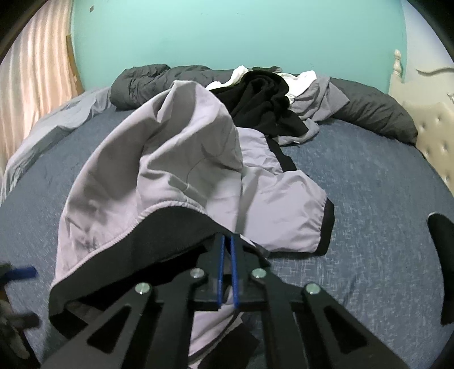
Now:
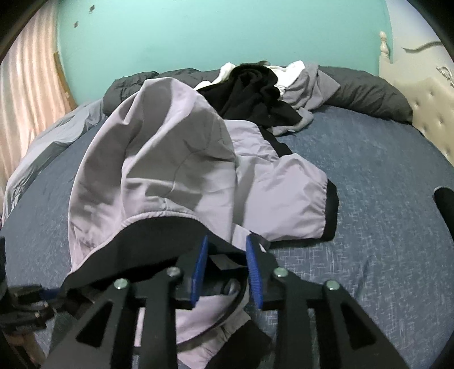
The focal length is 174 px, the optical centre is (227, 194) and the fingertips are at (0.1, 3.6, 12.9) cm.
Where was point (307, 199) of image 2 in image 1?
[305, 216]
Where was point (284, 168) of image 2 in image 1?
[287, 183]
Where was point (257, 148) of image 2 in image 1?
[263, 159]
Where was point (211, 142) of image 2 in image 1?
[225, 150]
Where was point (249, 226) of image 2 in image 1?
[250, 235]
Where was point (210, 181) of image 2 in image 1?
[218, 188]
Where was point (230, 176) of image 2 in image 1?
[236, 185]
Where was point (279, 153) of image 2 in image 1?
[284, 167]
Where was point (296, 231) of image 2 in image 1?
[292, 245]
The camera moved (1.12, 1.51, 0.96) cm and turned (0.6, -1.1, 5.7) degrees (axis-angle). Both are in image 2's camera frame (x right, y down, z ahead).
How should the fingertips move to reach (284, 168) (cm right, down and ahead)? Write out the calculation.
Match in image 1: (287, 183)
Lens distortion: small
With the camera's turn undone = (287, 183) rotated by (-0.6, 1.1, -5.7) degrees = (289, 179)
Disparity in y = 179 - 168 = 11 px
Pixels from centre = 179 - 194 = -15 px
Depth = (focal length * move down - pixels from centre * move ahead) / disparity = (174 * 1.51 - (-15) * 0.96) / 11 = (262.74 - (-14.4)) / 11 = 277.14 / 11 = 25.2 cm
Right of the camera ≈ 8.6 cm
Down from the camera ≈ -3.9 cm
Offset = (right, down, depth) - fingertips = (8.6, -3.9, 25.2) - (0.1, 3.6, 12.9) = (8.5, -7.5, 12.3) cm
If I closed now, would that point be between the fingertips? no
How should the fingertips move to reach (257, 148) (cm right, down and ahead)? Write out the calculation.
Match in image 1: (263, 159)
Lens distortion: small
With the camera's turn undone = (263, 159) rotated by (-0.6, 1.1, -5.7) degrees = (263, 157)
Disparity in y = 157 - 148 = 9 px, too small to triangulate
Depth ≈ 28.9 cm
Right of the camera ≈ 5.2 cm
Down from the camera ≈ -8.0 cm
Offset = (right, down, depth) - fingertips = (5.2, -8.0, 28.9) - (0.1, 3.6, 12.9) = (5.1, -11.6, 16.0) cm
If I closed now, would that point be between the fingertips? no
